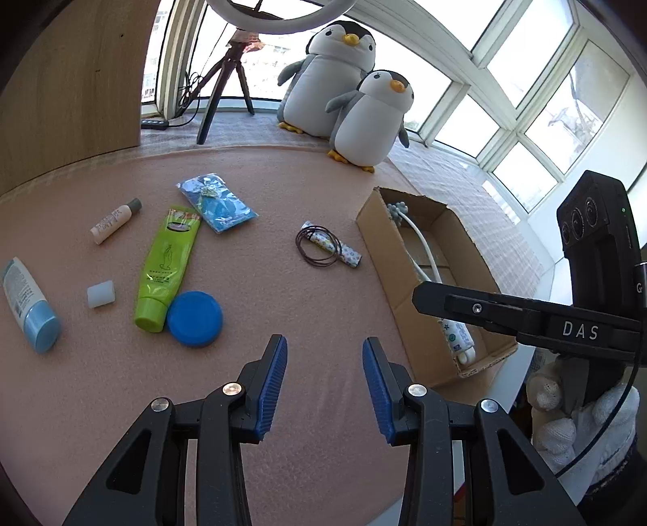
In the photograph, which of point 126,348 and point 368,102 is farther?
point 368,102

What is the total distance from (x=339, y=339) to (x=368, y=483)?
149 mm

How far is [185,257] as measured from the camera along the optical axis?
214mm

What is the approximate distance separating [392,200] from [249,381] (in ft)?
1.047

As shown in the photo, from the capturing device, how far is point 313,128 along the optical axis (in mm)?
463

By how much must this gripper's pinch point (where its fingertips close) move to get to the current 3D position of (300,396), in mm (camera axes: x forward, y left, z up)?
(67, 21, -69)

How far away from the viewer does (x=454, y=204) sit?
58.5 cm

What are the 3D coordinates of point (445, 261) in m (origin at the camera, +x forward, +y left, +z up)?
(0.384, -0.202, 0.025)

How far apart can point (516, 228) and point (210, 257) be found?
1112mm

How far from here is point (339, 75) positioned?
1.231 ft

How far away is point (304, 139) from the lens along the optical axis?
1.529ft

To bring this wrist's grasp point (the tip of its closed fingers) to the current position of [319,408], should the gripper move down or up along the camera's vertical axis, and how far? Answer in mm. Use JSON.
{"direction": "down", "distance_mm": 80}

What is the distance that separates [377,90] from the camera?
0.338m

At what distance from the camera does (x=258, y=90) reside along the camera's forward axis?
0.453 m

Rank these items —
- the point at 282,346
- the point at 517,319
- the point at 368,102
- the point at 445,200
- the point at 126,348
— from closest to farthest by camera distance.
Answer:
1. the point at 517,319
2. the point at 282,346
3. the point at 126,348
4. the point at 368,102
5. the point at 445,200

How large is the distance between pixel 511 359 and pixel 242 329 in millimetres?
442

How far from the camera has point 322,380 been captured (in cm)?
21.3

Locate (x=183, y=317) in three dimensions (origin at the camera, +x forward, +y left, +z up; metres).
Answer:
(0.183, 0.118, -0.034)

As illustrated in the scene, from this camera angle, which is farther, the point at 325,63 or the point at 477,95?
the point at 477,95

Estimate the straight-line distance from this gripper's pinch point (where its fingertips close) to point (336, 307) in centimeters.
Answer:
13.4

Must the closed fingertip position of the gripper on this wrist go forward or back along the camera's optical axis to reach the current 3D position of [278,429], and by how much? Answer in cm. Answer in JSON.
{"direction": "forward", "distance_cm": 4.3}

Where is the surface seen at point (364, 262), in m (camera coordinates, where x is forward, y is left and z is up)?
(0.317, -0.051, 0.018)

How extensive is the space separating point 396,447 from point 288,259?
0.231m

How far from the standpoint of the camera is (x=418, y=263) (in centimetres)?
35.3

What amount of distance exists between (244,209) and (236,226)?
0.081 ft

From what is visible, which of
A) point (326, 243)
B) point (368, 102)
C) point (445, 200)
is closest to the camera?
point (326, 243)

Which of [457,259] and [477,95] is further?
[477,95]
